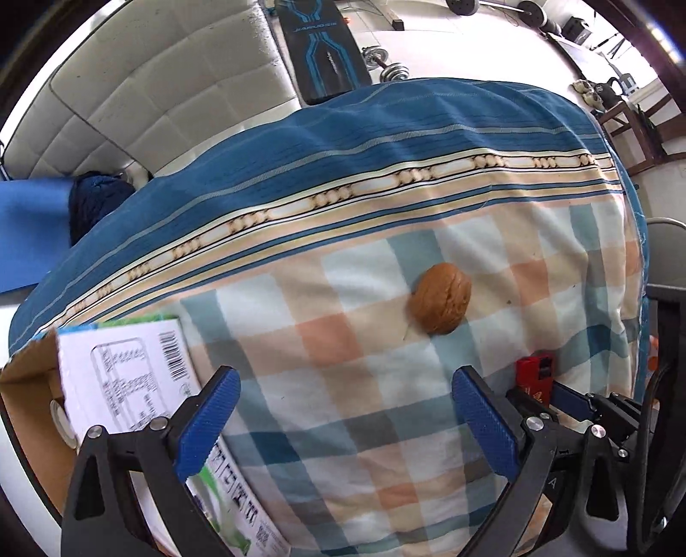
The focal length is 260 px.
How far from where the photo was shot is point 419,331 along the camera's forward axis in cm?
14.0

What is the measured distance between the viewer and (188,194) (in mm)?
141

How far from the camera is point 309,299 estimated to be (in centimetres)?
14.2

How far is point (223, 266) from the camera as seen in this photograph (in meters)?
0.145

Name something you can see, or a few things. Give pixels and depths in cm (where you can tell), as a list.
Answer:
- dark board (322, 47)
- white padded sofa (142, 86)
- checked cloth (343, 343): 14.3 cm
- brown walnut (440, 298): 13.3 cm

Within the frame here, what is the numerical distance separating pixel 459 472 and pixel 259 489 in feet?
0.493

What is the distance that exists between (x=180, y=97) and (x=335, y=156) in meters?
0.451

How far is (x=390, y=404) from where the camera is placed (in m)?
0.143

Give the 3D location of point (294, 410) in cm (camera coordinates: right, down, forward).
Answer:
(-3.0, 7.3, 14.6)

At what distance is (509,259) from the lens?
13.4cm

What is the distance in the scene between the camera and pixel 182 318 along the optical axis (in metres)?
0.149

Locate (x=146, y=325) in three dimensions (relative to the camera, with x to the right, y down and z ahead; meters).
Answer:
(-0.112, 0.020, 0.117)

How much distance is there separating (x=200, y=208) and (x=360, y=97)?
13.0 cm

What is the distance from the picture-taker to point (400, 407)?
0.470 ft

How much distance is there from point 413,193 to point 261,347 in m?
0.124
